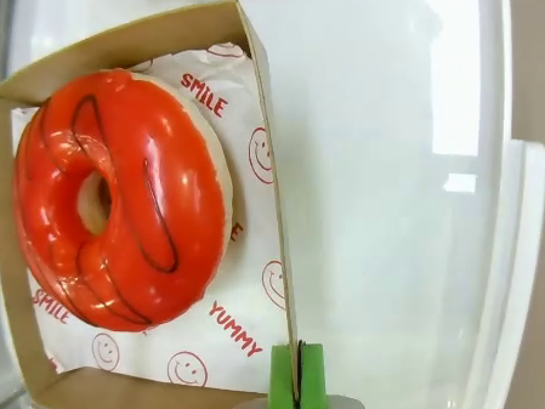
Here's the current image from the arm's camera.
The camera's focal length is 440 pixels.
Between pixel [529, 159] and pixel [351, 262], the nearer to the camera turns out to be pixel [529, 159].
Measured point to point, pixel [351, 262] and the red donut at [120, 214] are 11 centimetres apart.
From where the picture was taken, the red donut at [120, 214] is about 15 centimetres away.
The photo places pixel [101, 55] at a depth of 17 centimetres.
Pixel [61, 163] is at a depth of 16 centimetres.
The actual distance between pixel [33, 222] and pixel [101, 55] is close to 7 centimetres.
